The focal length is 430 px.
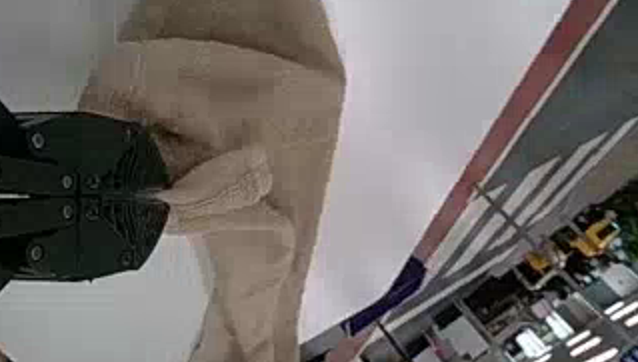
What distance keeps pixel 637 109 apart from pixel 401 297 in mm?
4383

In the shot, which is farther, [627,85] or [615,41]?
[627,85]

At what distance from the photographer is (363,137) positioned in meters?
0.46

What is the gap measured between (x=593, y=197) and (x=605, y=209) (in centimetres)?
123.1

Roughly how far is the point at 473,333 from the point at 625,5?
700.7 cm

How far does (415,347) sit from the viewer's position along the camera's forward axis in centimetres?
869.8

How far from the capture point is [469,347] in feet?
26.97

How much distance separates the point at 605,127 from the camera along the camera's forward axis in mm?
4848

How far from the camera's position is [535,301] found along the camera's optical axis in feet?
30.02

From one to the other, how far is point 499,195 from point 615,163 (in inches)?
157.13

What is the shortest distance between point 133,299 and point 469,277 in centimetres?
746.3

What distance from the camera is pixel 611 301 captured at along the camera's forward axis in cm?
1069.8

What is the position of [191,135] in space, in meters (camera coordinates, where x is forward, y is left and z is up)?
(0.306, 0.090, 0.032)

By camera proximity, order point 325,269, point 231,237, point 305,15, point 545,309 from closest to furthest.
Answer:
point 305,15
point 231,237
point 325,269
point 545,309

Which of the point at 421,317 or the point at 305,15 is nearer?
the point at 305,15

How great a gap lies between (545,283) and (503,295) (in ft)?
2.75

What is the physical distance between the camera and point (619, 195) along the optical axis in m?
9.47

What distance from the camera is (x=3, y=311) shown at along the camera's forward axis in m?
0.33

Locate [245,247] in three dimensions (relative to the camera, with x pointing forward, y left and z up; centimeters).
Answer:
(43.5, 7.5, -6.7)

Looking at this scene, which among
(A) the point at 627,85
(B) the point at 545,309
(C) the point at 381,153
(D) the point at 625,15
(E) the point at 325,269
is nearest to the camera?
(C) the point at 381,153

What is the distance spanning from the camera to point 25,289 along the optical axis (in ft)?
1.07

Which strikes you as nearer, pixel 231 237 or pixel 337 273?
pixel 231 237

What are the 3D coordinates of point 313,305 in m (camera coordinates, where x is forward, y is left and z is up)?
(0.752, 0.011, -0.217)
